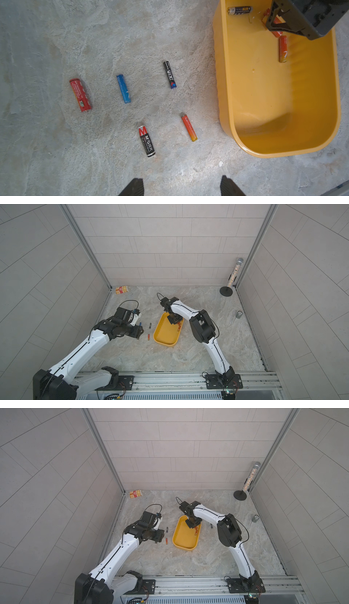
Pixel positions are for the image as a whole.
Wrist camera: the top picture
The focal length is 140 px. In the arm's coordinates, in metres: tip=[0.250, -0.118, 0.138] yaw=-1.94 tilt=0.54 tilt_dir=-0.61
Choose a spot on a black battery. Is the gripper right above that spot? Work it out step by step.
Black battery: at (240, 10)
Where the gripper would land: (173, 142)
Offset right in the image: about 0.112 m
Offset up in the image: about 0.207 m
Image right, in the arm's axes = (cos(yaw), sin(yaw)) = (cos(-1.94), sin(-1.94)) = (-0.361, -0.933)
Image up, in the arm's axes = (-sin(yaw), cos(yaw)) = (0.933, -0.361)
Move = offset right * image right + offset up * image up = 0.112 * (-0.361, -0.933) + 0.207 * (0.933, -0.361) = (0.153, -0.179) m
Goal = tip + move = (0.250, -0.118) + (0.153, -0.179) = (0.403, -0.297) m
Distance to move = sqrt(0.153^2 + (-0.179)^2) = 0.235 m
Lined up (within 0.02 m)? 0.235 >= 0.02, so no
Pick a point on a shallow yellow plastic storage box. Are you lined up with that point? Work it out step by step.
Shallow yellow plastic storage box: at (267, 105)
Where the gripper would land: (173, 142)
Offset right in the image: about 0.167 m
Offset up in the image: about 0.057 m
Image right, in the arm's axes = (cos(yaw), sin(yaw)) = (cos(-1.94), sin(-1.94)) = (-0.361, -0.933)
Image up, in the arm's axes = (-sin(yaw), cos(yaw)) = (0.933, -0.361)
Move = offset right * image right + offset up * image up = 0.167 * (-0.361, -0.933) + 0.057 * (0.933, -0.361) = (-0.007, -0.176) m
Goal = tip + move = (0.250, -0.118) + (-0.007, -0.176) = (0.243, -0.294) m
Distance to move = sqrt((-0.007)^2 + (-0.176)^2) = 0.176 m
Lined up (within 0.02 m)? 0.176 >= 0.02, so no
